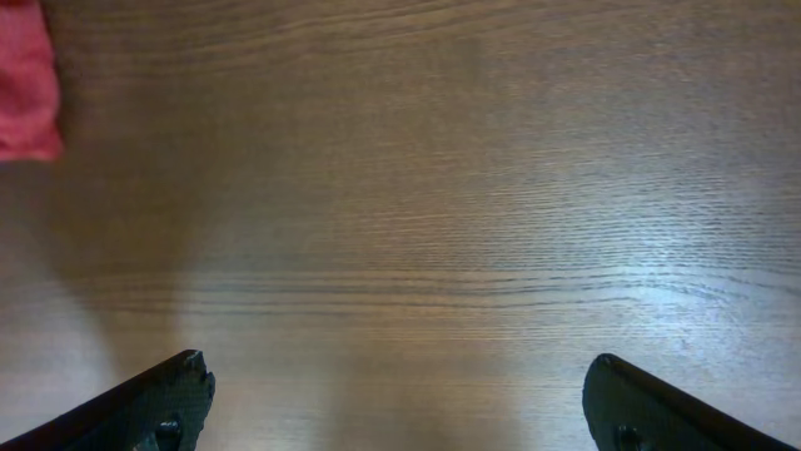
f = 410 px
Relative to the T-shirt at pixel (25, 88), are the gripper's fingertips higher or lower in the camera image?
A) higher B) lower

B)

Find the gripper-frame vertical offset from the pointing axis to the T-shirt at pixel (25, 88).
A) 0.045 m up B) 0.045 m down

A)

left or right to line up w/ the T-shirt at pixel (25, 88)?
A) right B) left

B)

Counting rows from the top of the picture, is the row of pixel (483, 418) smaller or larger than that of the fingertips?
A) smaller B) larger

B)

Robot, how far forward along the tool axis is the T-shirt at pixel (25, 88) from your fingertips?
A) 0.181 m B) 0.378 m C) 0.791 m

A)

